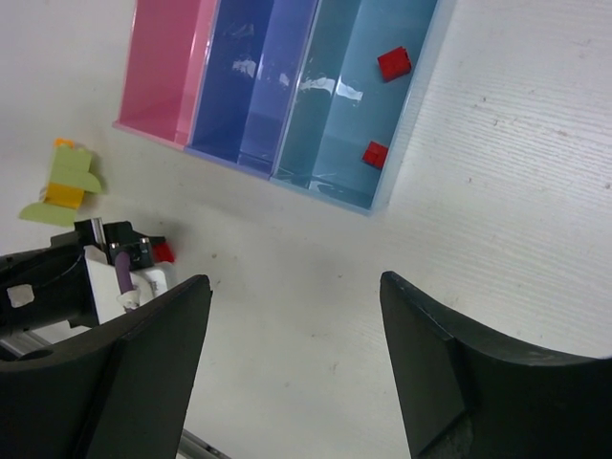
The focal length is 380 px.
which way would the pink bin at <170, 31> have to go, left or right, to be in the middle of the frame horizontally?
right

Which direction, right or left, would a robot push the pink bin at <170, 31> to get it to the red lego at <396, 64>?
right

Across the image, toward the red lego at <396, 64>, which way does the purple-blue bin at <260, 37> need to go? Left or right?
right

